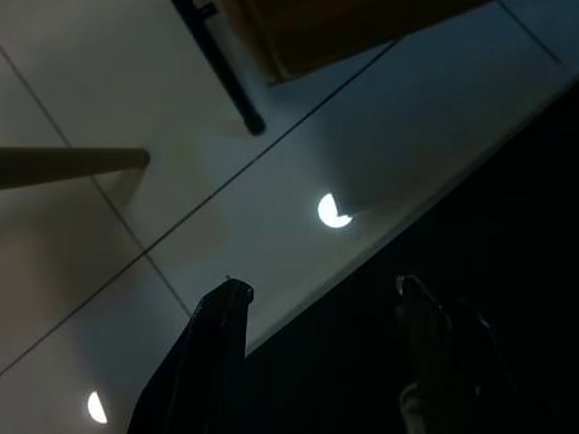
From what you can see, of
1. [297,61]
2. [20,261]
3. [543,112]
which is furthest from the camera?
[20,261]

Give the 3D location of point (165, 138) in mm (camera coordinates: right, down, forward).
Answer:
(-184, -117, 752)

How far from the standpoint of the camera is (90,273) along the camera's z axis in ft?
2.51

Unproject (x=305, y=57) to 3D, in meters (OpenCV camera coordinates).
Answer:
(0.008, -0.080, 0.254)

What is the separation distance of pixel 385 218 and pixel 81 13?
572 mm

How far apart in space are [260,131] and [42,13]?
41.7 cm

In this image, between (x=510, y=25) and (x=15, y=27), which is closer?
(x=510, y=25)

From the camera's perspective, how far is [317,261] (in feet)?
2.33

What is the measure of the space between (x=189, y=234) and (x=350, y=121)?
28.2 cm

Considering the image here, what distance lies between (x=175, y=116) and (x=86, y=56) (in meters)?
0.18

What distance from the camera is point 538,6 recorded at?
67.7 cm

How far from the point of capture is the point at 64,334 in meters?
0.77

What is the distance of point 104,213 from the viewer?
766mm

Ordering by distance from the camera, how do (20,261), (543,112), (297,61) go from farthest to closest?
(20,261) → (543,112) → (297,61)

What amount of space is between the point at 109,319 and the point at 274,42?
2.099 ft

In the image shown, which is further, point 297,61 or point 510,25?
point 510,25

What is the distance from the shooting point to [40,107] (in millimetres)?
788

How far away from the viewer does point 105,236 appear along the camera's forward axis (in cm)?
76.4

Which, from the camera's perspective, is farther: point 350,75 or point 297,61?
point 350,75

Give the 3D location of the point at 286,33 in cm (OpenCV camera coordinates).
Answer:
(-0.1, -8.2, 22.6)

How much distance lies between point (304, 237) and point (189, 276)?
0.18 metres

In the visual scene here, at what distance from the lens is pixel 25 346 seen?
2.555 ft

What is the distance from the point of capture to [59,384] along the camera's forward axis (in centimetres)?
77.0
